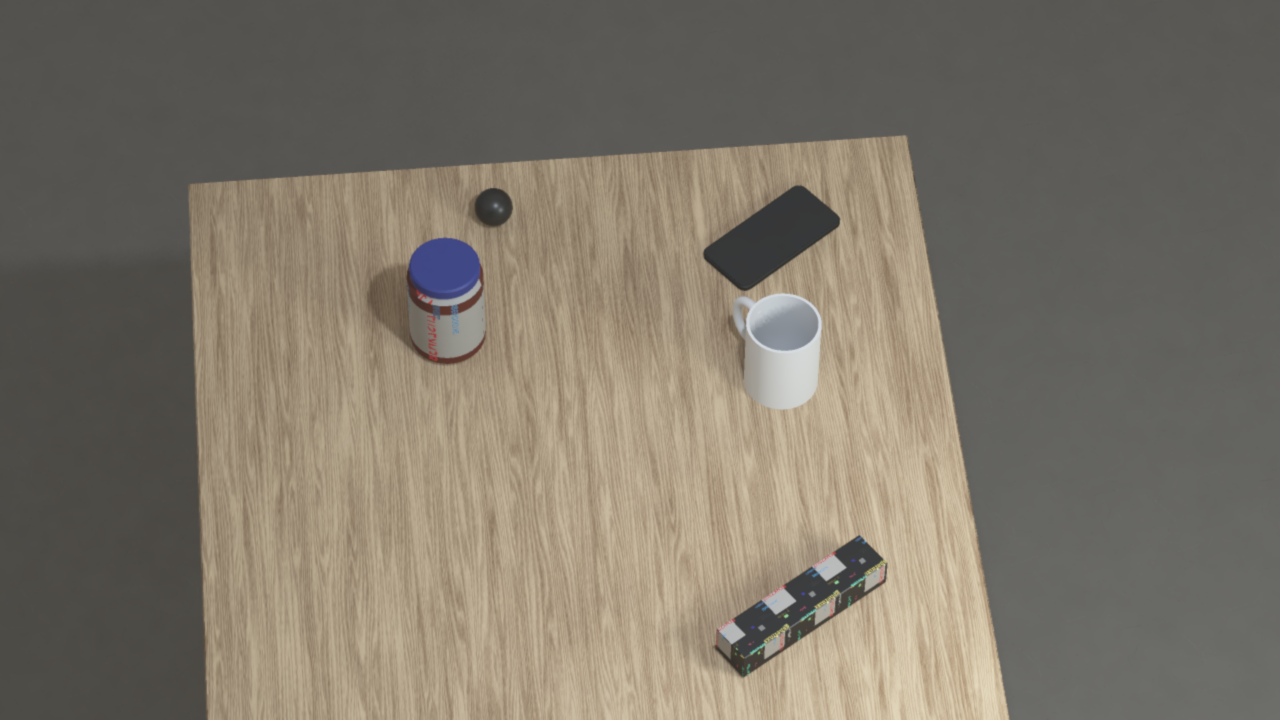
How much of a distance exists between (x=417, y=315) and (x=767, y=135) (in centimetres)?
124.5

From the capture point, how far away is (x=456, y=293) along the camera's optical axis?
4.291 m

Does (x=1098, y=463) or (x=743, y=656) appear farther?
(x=1098, y=463)

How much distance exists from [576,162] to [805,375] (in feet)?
1.379

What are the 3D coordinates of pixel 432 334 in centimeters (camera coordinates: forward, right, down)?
(434.2, -22.2, -2.7)

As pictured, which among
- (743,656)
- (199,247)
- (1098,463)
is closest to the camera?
(743,656)

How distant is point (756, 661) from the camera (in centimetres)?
413.9

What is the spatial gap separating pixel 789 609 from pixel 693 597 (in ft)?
0.365

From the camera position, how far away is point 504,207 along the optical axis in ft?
14.680

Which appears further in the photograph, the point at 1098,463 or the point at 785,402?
the point at 1098,463

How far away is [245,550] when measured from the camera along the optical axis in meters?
4.237

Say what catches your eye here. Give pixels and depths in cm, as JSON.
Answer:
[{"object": "phone", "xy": [771, 237], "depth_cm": 448.5}, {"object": "box", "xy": [801, 606], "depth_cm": 415.4}]

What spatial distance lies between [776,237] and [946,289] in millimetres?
874

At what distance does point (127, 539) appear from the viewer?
199.73 inches

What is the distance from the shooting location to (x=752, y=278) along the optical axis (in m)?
4.450

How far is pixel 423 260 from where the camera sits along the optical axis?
4.310m

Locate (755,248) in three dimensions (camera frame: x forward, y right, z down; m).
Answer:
(4.475, 0.127, -0.123)

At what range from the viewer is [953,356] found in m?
5.255
